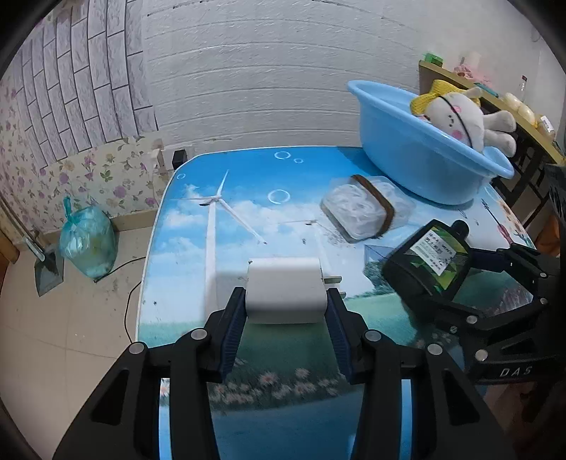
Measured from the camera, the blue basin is 17.7 centimetres away.
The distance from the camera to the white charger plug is 11.5 centimetres.
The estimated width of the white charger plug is 4.3 centimetres.
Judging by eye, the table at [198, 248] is 16.6 centimetres from the camera.
